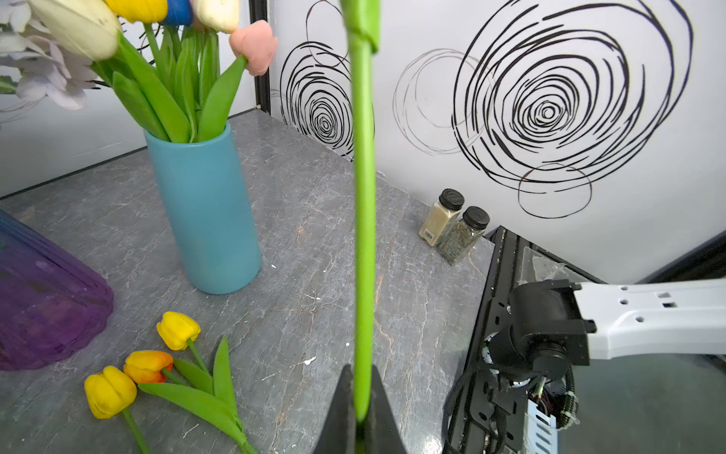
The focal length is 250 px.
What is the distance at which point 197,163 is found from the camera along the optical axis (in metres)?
0.230

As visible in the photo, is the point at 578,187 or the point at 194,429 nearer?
the point at 194,429

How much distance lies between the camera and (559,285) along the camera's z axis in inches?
11.68

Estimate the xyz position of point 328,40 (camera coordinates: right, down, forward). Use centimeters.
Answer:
(-7.5, -40.6, 58.2)

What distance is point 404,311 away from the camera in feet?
1.343

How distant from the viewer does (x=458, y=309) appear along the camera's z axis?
0.432 m

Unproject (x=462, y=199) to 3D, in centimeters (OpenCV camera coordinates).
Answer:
(18.2, -5.1, 45.4)

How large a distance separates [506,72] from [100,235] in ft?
2.326

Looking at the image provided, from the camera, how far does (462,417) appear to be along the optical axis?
32.6cm

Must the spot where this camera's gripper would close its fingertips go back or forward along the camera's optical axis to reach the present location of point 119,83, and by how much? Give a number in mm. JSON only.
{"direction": "forward", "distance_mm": 73}

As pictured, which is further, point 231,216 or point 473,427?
point 473,427

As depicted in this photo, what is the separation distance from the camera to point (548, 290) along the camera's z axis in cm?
29.9

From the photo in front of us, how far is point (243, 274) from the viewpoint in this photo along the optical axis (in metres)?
0.354

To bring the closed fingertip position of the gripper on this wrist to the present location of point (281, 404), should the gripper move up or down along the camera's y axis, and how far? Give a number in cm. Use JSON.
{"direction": "down", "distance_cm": 14.2}

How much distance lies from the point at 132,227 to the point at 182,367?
0.246 meters

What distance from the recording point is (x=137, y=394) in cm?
27.1

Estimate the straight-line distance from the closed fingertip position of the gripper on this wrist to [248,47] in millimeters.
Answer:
250

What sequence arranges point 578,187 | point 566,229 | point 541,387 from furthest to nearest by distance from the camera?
point 566,229, point 578,187, point 541,387

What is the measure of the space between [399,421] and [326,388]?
9.6 centimetres

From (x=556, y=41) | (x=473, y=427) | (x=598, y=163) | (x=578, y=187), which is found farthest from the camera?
(x=578, y=187)

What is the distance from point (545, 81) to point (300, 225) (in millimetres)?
484

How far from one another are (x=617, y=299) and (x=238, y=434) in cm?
40.8

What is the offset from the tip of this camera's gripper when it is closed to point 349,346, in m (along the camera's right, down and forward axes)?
(-0.016, 0.103, 0.261)

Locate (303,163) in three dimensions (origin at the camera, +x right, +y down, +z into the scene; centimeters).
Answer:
(-13.7, -14.6, 60.4)

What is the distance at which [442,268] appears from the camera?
484 millimetres

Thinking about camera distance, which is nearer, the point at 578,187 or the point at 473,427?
the point at 473,427

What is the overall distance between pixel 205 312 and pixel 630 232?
741 mm
